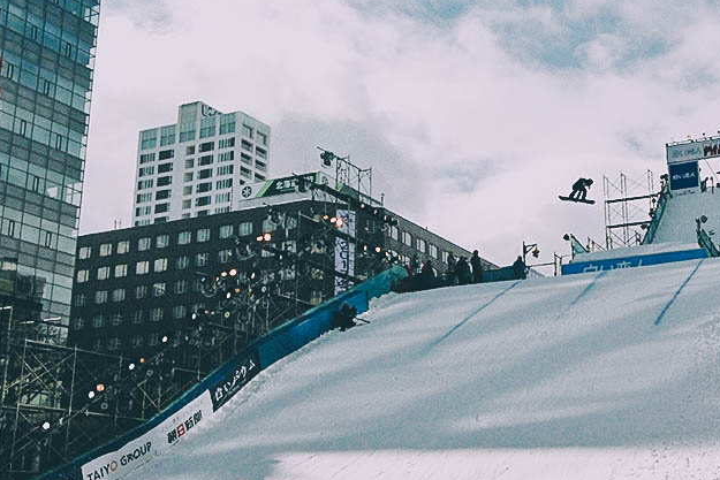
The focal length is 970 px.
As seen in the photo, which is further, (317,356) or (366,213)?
(366,213)

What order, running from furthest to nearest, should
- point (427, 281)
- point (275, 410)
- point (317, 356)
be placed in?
point (427, 281) > point (317, 356) > point (275, 410)

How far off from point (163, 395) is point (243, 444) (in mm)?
12441

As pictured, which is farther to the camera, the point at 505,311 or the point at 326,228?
the point at 326,228

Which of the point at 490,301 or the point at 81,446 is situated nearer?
the point at 490,301

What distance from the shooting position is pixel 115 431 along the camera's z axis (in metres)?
23.7

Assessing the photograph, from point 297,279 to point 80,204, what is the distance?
38.2 meters

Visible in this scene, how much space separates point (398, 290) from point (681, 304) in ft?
30.1

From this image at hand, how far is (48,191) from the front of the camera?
60.4 metres

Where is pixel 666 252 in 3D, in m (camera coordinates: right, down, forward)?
(9.92, 0.42, 30.44)

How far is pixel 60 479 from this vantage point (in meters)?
14.3

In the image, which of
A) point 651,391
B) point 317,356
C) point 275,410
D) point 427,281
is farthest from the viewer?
point 427,281

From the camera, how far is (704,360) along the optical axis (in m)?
14.8

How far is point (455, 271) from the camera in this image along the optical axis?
26977mm

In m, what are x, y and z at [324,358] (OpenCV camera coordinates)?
(-0.68, 2.36, 19.50)

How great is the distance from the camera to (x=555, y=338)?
58.0ft

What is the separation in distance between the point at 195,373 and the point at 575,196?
20188mm

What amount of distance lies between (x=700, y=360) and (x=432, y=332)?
254 inches

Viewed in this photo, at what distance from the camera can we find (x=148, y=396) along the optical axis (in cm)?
2499

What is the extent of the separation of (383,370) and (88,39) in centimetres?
5419

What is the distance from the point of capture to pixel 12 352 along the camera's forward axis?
35.6m

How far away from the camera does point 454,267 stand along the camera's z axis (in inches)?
1069

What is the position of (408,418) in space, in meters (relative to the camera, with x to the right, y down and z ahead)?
(0.74, 2.66, 14.48)
